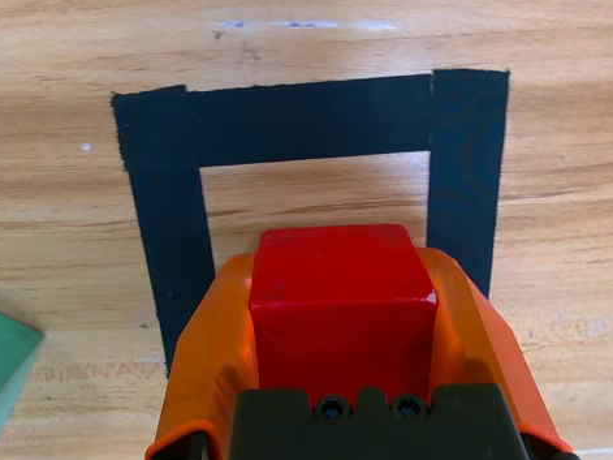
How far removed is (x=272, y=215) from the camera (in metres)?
0.14

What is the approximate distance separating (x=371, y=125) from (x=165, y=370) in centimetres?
10.1

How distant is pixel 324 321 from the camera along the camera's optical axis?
0.11m

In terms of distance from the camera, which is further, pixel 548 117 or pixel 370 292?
pixel 548 117

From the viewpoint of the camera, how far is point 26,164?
0.14 m

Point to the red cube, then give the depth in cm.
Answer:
[342, 296], 10.9 cm

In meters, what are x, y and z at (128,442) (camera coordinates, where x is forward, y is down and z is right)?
(0.176, 0.074, -0.062)

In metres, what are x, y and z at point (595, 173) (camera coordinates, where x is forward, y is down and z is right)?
(0.141, -0.015, 0.080)

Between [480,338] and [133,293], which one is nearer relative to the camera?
[480,338]

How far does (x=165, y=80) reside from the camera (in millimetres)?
131

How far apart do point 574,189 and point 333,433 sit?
4.24 inches

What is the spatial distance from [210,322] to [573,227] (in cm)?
10.7

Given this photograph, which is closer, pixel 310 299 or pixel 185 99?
pixel 310 299

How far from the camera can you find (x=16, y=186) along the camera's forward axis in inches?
5.57

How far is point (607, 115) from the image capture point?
0.14 meters

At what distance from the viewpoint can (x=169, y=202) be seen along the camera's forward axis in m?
0.14

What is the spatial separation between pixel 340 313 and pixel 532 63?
8.1 cm

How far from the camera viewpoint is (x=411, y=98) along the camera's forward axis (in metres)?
0.13
